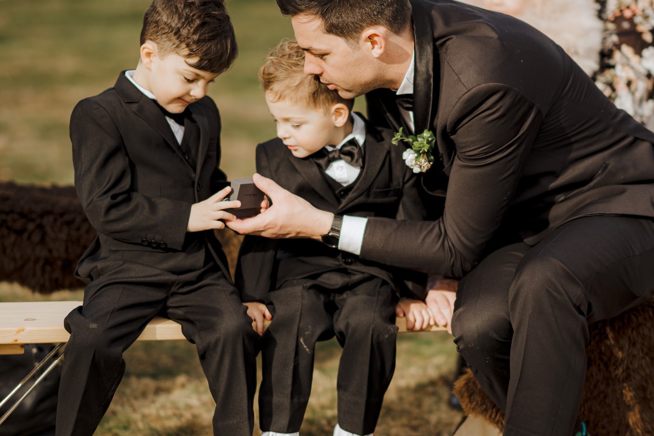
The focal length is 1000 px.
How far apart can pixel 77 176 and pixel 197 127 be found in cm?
43

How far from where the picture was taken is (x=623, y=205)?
3.26 m

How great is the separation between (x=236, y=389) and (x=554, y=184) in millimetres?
1227

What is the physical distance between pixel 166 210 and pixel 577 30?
183 centimetres

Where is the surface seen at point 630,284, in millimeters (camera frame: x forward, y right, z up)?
(3169, 965, -212)

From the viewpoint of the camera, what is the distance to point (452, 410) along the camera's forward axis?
449cm

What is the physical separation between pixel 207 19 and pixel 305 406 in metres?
1.27

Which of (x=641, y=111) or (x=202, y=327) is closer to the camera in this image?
(x=202, y=327)

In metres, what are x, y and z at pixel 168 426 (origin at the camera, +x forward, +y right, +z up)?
(4.22, -0.67, -0.88)

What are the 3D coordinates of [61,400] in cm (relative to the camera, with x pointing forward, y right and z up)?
(308, -81, -56)

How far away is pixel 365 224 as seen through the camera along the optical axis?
10.6 feet

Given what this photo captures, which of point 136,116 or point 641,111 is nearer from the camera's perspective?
point 136,116

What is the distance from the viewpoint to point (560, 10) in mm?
3987

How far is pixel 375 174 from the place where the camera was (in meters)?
3.43

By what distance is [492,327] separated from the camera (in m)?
3.08

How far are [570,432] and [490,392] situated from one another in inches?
14.0

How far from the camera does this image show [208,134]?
3381 millimetres

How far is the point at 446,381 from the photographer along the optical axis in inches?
190

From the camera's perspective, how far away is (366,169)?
3432mm

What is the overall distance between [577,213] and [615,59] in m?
1.01

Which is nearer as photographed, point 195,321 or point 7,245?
point 195,321
